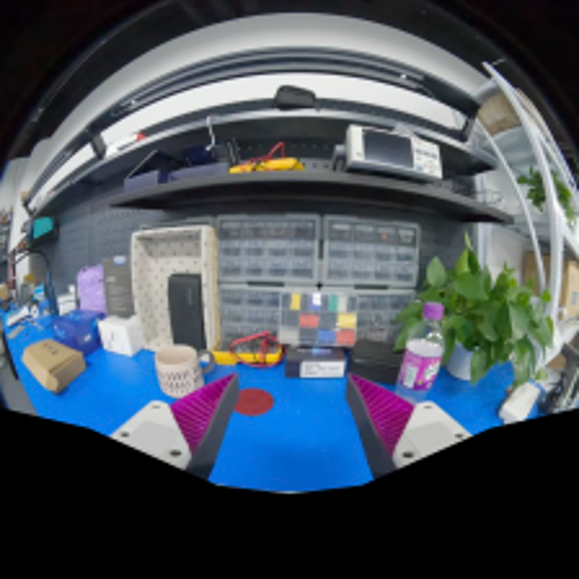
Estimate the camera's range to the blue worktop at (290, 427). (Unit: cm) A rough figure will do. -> 34 centimetres.
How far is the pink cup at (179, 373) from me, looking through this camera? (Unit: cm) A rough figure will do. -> 37 centimetres.
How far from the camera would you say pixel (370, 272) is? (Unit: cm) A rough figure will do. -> 57 centimetres.
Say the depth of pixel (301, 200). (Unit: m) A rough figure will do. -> 0.69 metres.
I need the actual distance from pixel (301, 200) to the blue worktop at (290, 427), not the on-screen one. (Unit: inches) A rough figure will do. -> 25 inches.
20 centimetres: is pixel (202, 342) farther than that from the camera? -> Yes.
